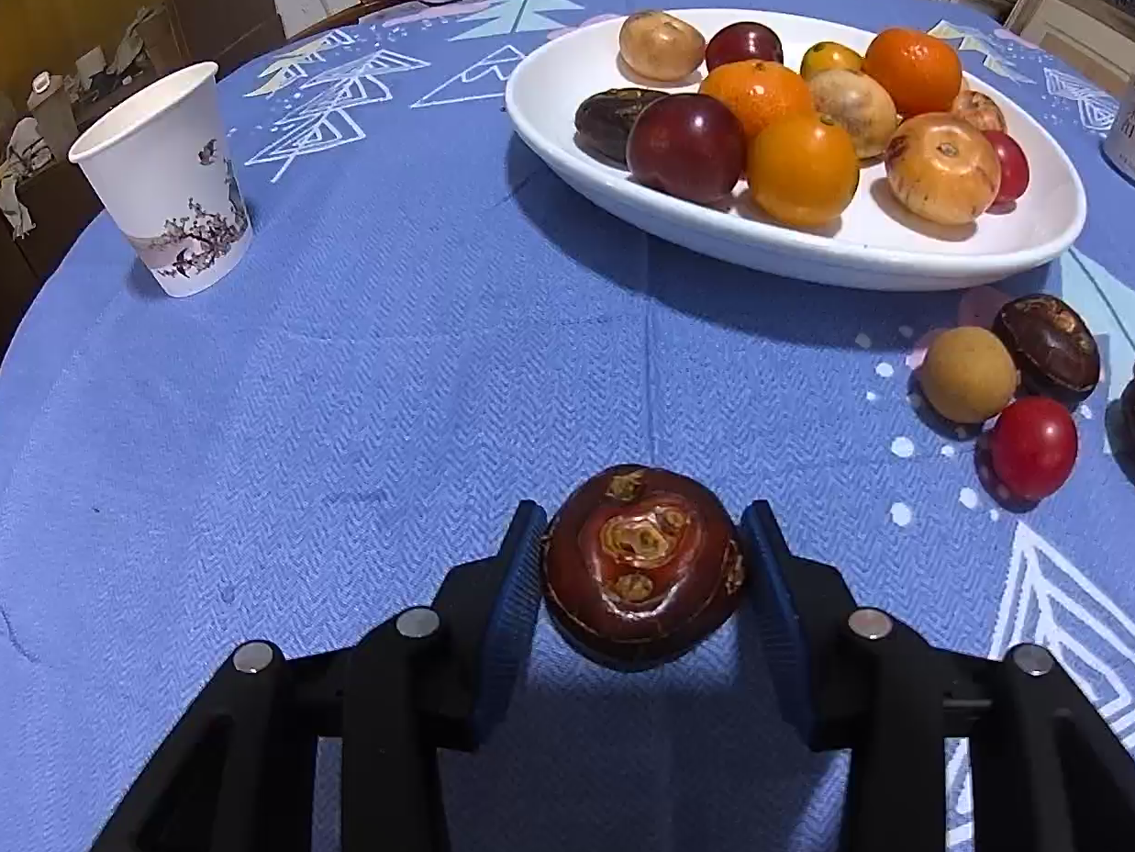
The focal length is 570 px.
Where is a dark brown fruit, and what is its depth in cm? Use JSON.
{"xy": [641, 558], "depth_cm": 10.3}
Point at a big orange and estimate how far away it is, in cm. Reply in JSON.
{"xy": [917, 69], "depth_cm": 19.7}
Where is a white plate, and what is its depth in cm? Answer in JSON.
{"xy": [575, 73], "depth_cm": 24.7}
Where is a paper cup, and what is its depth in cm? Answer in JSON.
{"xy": [178, 218], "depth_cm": 15.8}
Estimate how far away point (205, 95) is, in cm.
14.4
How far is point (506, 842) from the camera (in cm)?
8.1
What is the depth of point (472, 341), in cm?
16.3
